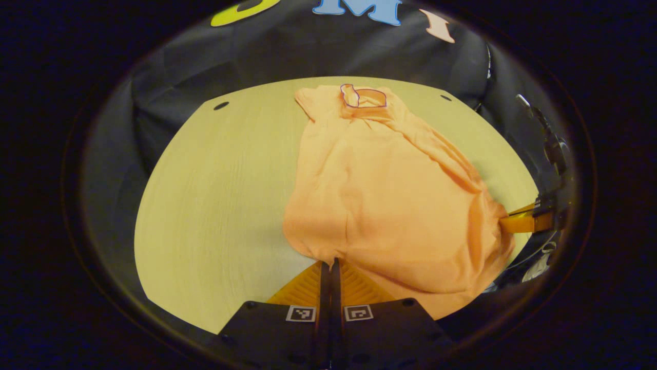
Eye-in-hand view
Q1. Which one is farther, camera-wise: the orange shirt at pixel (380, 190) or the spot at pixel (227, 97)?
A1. spot at pixel (227, 97)

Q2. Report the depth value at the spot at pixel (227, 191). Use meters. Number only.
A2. 0.217

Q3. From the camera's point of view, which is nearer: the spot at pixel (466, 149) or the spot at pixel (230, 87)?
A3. spot at pixel (466, 149)

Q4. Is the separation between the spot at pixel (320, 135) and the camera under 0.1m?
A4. no

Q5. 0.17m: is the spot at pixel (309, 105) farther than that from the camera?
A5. yes

